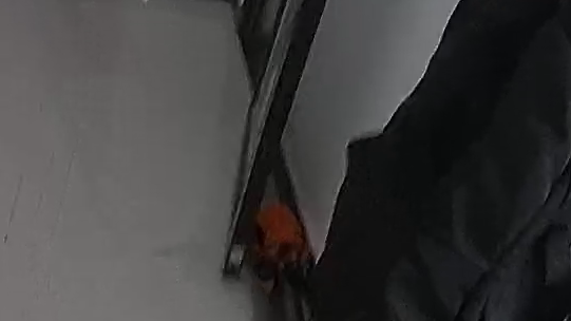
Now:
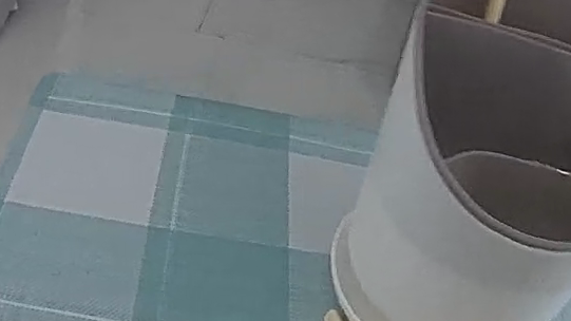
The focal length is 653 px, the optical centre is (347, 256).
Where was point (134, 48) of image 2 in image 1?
out of view
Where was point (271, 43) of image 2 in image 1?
[89, 243]
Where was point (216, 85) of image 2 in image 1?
[34, 312]
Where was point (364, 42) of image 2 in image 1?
[189, 220]
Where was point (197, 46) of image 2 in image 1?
[10, 263]
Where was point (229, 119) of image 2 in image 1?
out of view
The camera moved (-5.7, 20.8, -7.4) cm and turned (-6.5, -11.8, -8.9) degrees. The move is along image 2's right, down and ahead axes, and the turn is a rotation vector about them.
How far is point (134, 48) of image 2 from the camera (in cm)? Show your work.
In image 1: out of view, so can't triangulate
Depth by eye ≈ 106.7 cm
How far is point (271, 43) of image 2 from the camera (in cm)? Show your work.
In image 1: (89, 243)
Lens distortion: too large to triangulate
Depth by eye ≈ 118.9 cm
